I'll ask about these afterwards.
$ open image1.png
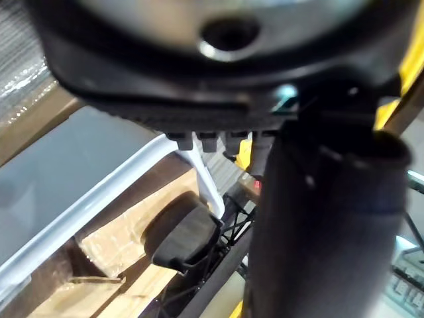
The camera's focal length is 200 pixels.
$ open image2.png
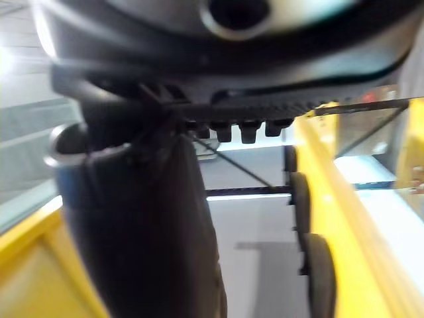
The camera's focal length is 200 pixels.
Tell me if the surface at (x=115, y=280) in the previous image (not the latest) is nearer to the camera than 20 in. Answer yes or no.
Yes.
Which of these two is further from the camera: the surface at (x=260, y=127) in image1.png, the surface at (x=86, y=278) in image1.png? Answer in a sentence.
Comparing the surface at (x=260, y=127) in image1.png with the surface at (x=86, y=278) in image1.png, the object at greater depth is the surface at (x=86, y=278) in image1.png.
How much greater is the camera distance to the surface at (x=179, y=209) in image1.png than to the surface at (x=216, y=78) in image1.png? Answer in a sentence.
The additional distance from the camera to the surface at (x=179, y=209) in image1.png, beyond the surface at (x=216, y=78) in image1.png, is 12.7 in.
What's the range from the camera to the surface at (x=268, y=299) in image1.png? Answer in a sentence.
The distance from the camera to the surface at (x=268, y=299) in image1.png comes out to 2.4 in.
